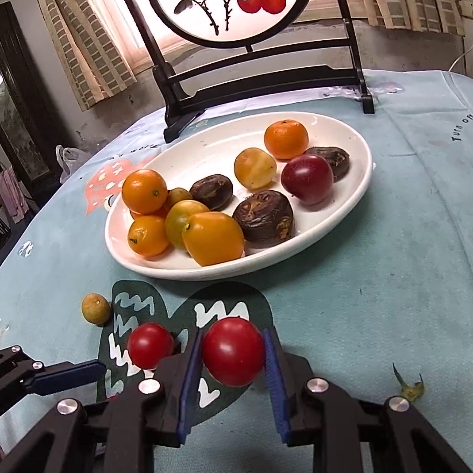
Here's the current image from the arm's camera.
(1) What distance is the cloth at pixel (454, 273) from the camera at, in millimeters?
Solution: 130 mm
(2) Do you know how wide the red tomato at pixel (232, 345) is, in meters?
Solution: 0.029 m
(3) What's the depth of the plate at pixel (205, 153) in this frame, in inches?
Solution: 12.8 in
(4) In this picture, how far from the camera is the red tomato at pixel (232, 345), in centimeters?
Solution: 10.8 cm
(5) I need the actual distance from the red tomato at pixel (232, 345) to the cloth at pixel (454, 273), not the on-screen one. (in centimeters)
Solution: 14.4 cm
